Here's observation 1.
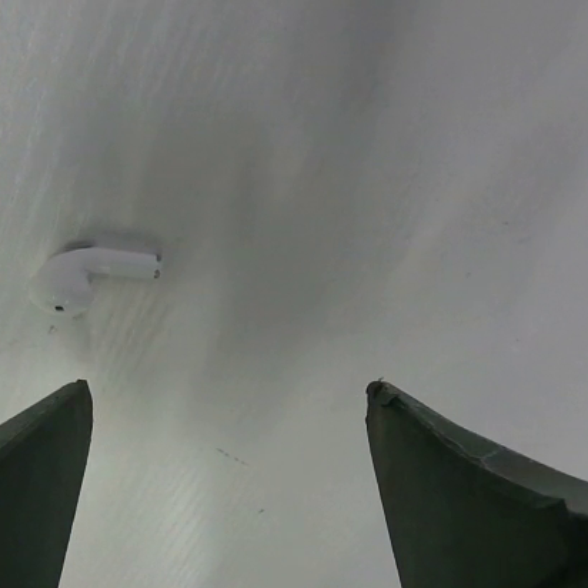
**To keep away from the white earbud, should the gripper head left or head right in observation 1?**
right

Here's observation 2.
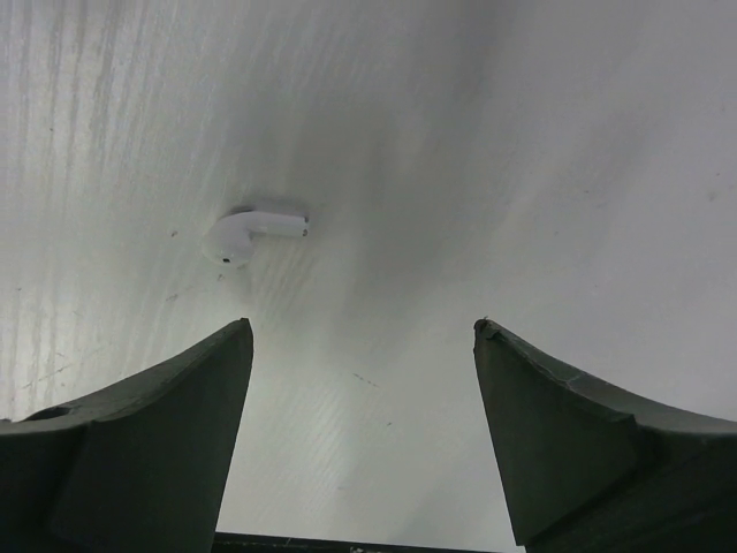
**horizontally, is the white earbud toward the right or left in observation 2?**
left

